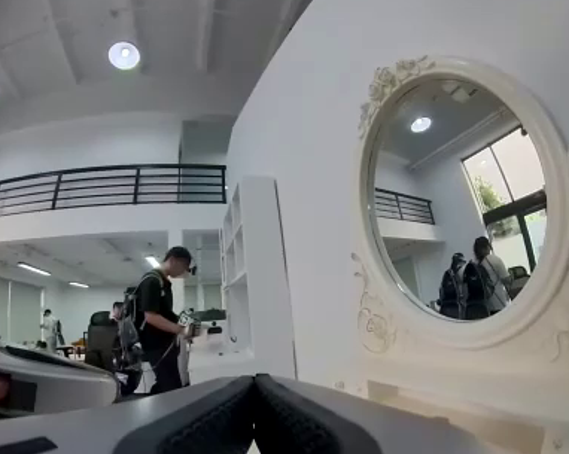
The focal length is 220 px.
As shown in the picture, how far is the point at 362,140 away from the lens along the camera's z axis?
2.195ft

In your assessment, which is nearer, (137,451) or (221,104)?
(137,451)

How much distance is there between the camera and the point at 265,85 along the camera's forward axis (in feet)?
5.773

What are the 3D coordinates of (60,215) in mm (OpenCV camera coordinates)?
(-3648, -356, 2702)

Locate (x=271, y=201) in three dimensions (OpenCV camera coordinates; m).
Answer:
(-0.081, -0.167, 1.486)

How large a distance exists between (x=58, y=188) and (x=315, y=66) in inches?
173.57

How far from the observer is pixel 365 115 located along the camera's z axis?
644 millimetres

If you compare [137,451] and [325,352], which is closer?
[137,451]

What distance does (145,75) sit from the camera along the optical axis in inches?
150.05

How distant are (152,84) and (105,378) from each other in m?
5.580

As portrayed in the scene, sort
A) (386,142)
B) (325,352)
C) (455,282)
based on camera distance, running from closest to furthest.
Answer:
(455,282), (386,142), (325,352)

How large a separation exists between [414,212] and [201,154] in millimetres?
4688

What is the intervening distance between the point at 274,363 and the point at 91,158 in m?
4.778

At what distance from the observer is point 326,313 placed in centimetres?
85.8

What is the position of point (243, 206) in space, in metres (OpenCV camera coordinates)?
(-0.255, -0.135, 1.407)

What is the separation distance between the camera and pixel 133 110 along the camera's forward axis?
394.0cm

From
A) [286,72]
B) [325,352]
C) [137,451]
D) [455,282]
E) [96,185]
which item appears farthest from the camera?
[96,185]

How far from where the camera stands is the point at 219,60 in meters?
4.181

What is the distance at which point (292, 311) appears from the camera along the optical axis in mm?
1209

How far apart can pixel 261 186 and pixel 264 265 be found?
0.538 metres

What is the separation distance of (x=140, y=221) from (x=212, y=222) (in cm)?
114.2

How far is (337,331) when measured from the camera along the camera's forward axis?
2.541 feet

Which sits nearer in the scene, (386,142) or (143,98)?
(386,142)
